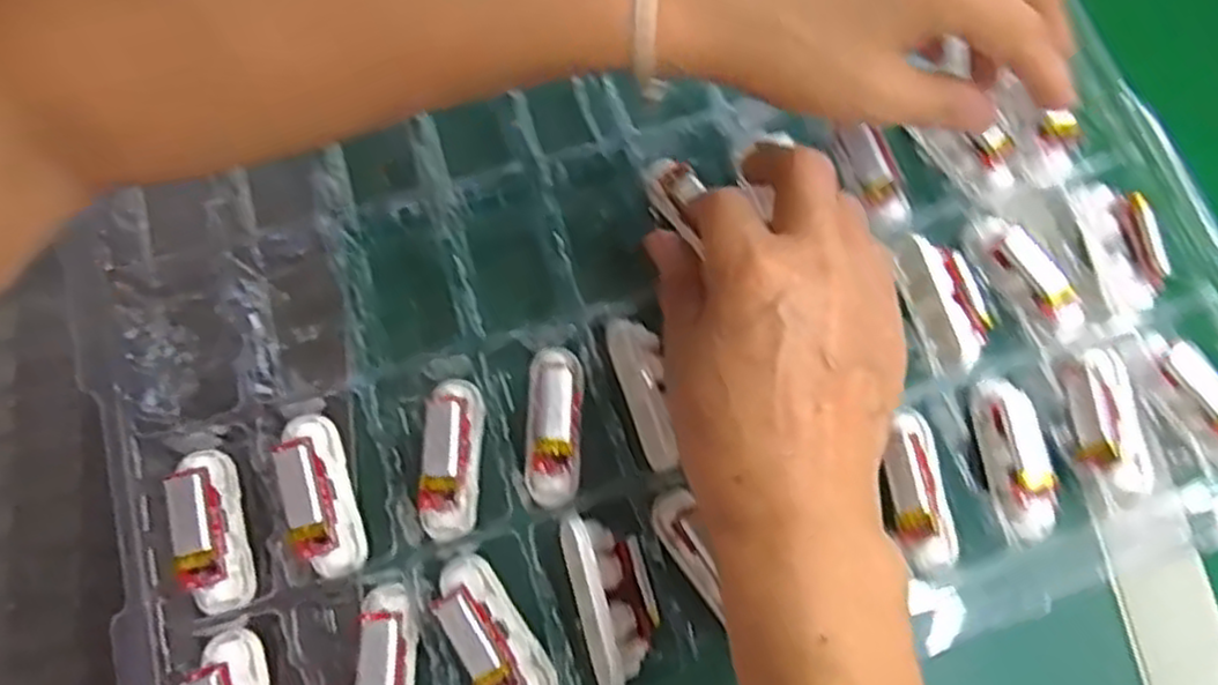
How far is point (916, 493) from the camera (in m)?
0.31
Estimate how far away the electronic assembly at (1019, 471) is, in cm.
32.5
